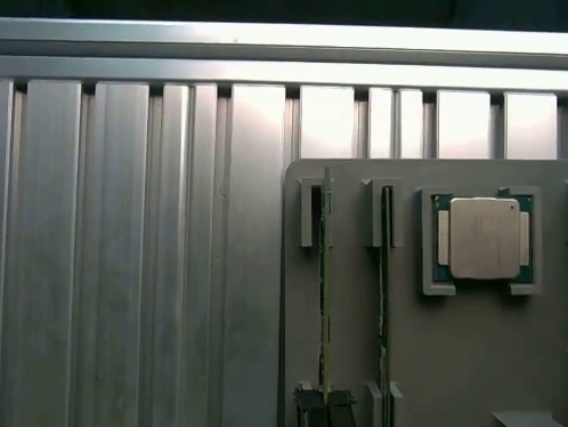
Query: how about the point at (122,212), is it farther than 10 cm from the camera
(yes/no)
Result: yes
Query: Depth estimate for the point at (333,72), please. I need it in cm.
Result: 26.4
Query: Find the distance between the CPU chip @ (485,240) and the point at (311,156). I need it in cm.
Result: 10.5
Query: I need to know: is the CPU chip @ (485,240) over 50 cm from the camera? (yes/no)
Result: no
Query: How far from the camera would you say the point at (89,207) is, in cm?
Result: 26.2
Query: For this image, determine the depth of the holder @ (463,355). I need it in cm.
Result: 24.1
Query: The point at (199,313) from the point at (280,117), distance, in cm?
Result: 12.2
